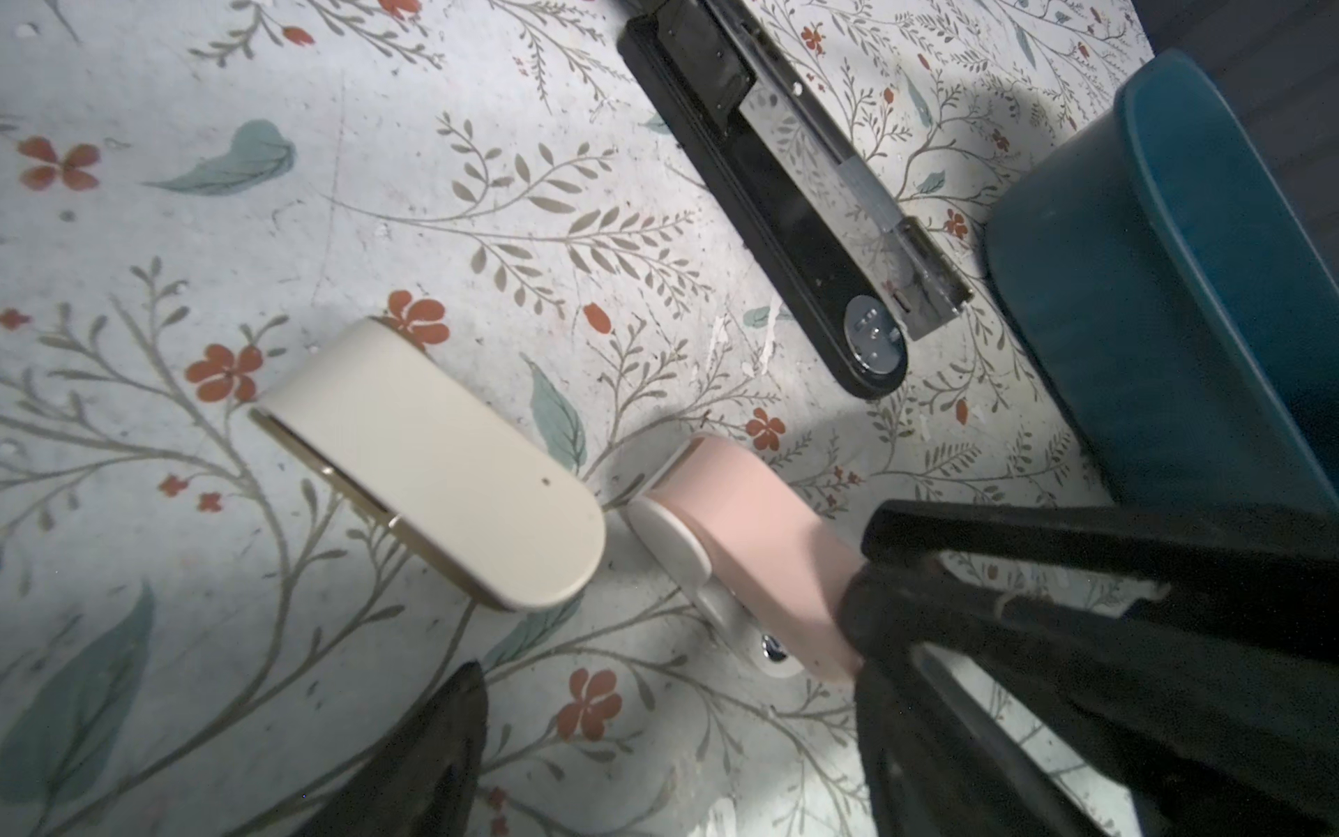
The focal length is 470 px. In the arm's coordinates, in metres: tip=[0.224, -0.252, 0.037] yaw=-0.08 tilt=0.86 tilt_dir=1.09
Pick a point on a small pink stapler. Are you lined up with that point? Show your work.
Small pink stapler: at (755, 559)
Where the gripper would land if it went straight down: (621, 669)
Offset right in the image ≈ 0.017 m
Offset up in the image ≈ 0.023 m
Image right, in the arm's axes = (cos(yaw), sin(yaw)) = (cos(-0.08), sin(-0.08)) = (0.997, -0.080)
Image up, in the arm's axes = (-sin(yaw), cos(yaw)) = (0.080, 0.997)
Move = offset right × image right + offset up × image up = 0.017 × (0.997, -0.080) + 0.023 × (0.080, 0.997) = (0.019, 0.022) m
Goal = tip + move = (0.224, -0.252) + (0.019, 0.022) = (0.243, -0.230) m
Distance to move = √(0.019² + 0.022²) = 0.029 m
Lined up (within 0.02 m)? 0.029 ≥ 0.02, so no
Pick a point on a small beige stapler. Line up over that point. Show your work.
Small beige stapler: at (467, 492)
Where the gripper would land if it went straight down: (621, 669)
Offset right in the image ≈ -0.042 m
Offset up in the image ≈ 0.033 m
Image right, in the arm's axes = (cos(yaw), sin(yaw)) = (cos(-0.08), sin(-0.08)) = (0.997, -0.080)
Image up, in the arm's axes = (-sin(yaw), cos(yaw)) = (0.080, 0.997)
Move = offset right × image right + offset up × image up = -0.042 × (0.997, -0.080) + 0.033 × (0.080, 0.997) = (-0.039, 0.036) m
Goal = tip + move = (0.224, -0.252) + (-0.039, 0.036) = (0.185, -0.216) m
Distance to move = √((-0.039)² + 0.036²) = 0.053 m
Already lined up (within 0.02 m)? 0.053 ≥ 0.02, so no
